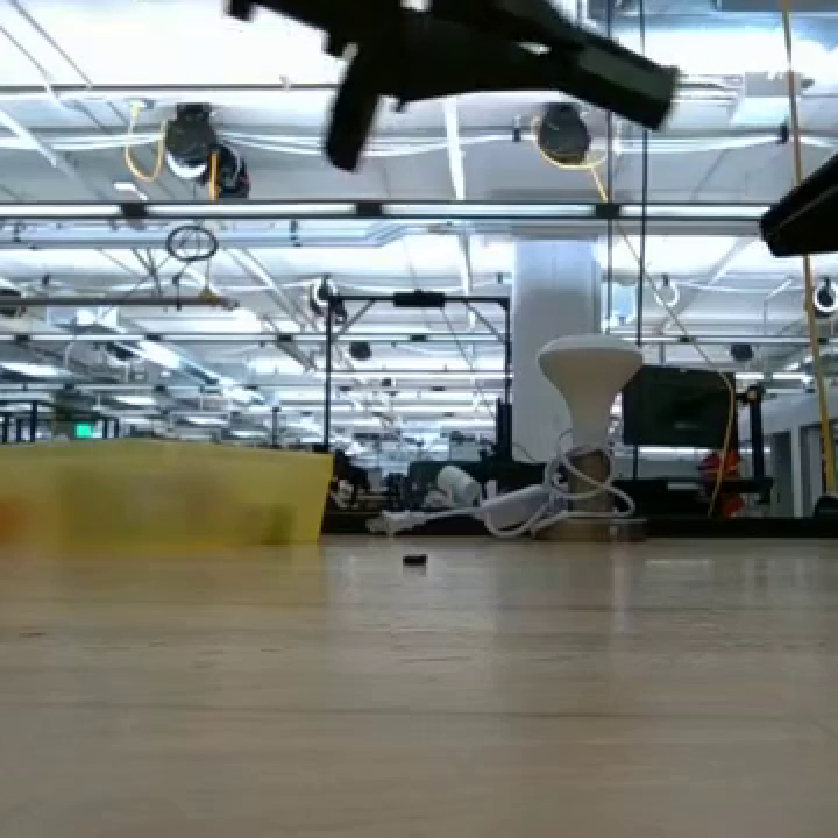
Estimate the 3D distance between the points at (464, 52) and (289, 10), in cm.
7.5
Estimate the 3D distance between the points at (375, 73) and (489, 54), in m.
0.05
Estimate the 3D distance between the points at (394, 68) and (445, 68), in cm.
2.4
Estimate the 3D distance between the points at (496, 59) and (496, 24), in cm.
2.8
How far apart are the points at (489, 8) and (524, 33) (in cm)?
2.0
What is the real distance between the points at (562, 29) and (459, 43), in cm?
4.6
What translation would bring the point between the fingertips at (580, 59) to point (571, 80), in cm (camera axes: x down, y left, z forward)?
0.8, 0.4, 0.3
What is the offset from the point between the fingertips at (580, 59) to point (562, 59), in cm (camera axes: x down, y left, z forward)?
-0.3, 0.8, 0.6
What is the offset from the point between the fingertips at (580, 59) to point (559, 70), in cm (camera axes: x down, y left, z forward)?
0.4, 0.9, 0.2
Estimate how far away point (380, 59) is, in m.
0.33
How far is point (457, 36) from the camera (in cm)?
33.7
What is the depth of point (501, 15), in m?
0.30
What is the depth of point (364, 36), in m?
0.33
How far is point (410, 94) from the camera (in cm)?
33.4
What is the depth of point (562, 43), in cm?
32.1
